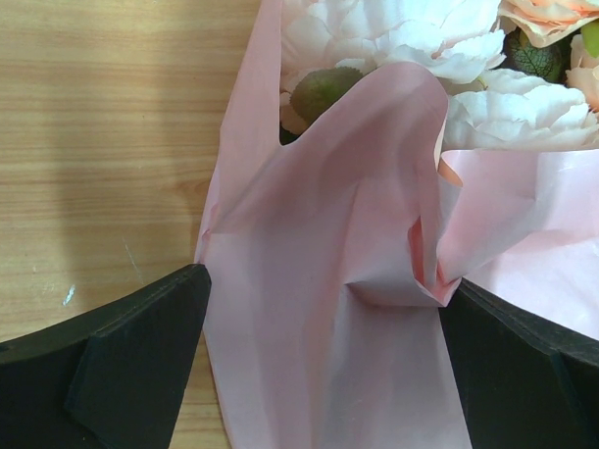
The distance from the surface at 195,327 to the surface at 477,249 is 0.09 metres.
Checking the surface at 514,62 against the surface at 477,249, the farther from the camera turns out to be the surface at 514,62.
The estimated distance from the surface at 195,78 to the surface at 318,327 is 0.09 metres.
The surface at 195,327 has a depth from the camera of 0.14 metres.
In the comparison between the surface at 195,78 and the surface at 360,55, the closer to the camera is the surface at 360,55.
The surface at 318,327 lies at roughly 0.14 metres from the camera.
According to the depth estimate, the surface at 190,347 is 0.14 metres from the camera.
